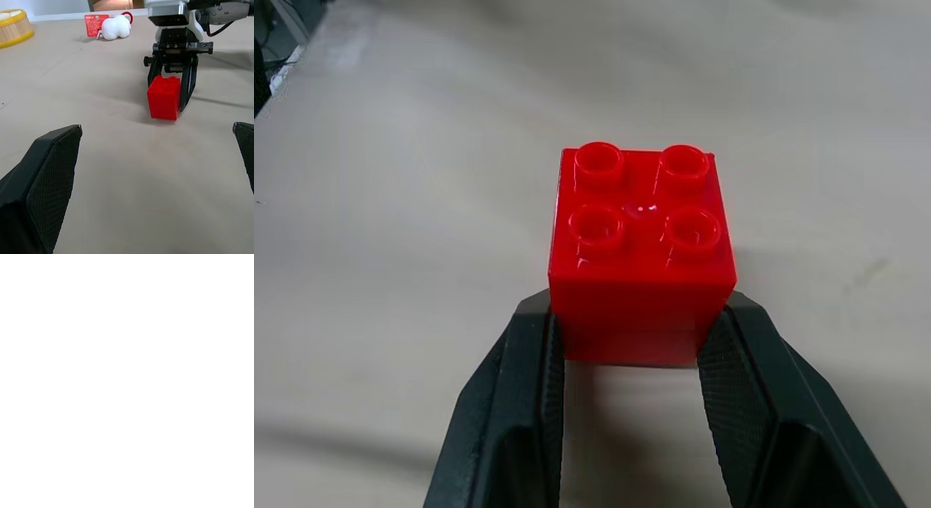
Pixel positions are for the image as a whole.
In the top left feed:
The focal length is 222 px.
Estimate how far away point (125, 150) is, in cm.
23.8
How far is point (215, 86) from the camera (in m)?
0.31
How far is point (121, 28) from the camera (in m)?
0.50
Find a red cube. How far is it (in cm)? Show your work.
Location: (164, 97)
Endpoints: (162, 118), (165, 77)
Span in pixels = √((165 - 162)² + (118 - 77)²) = 41 px
Physical span ≈ 4.9 cm
Distance = focal length × physical span / span in pixels = 222 × 4.9 / 41 = 26.5 cm
